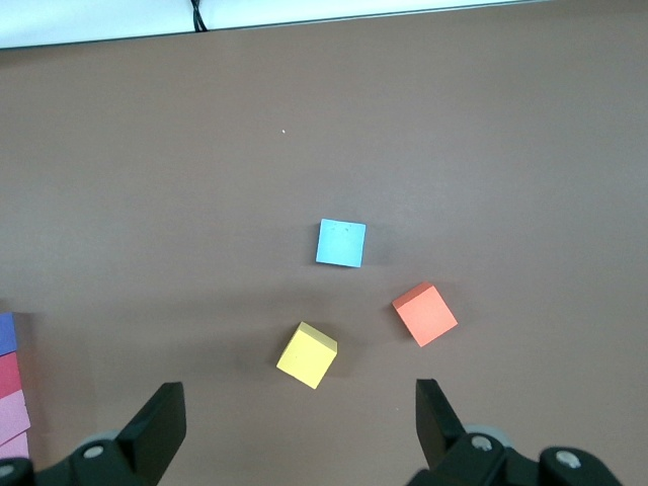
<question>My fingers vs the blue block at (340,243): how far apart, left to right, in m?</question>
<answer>Right: 0.033 m.</answer>
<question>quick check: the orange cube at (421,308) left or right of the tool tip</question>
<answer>Right.</answer>
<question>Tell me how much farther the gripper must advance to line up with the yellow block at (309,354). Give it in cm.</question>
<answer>35.5 cm.</answer>
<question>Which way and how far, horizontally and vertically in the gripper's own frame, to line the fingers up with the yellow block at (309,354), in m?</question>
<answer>Left: 0.009 m, down: 0.132 m.</answer>
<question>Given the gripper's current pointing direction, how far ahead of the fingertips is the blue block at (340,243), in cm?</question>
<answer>37.3 cm.</answer>
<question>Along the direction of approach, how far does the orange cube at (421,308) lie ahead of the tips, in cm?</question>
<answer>36.6 cm.</answer>
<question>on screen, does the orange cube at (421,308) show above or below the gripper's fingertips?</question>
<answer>Above.</answer>
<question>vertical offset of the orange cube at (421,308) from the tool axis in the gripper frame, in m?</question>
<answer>Down: 0.071 m.</answer>
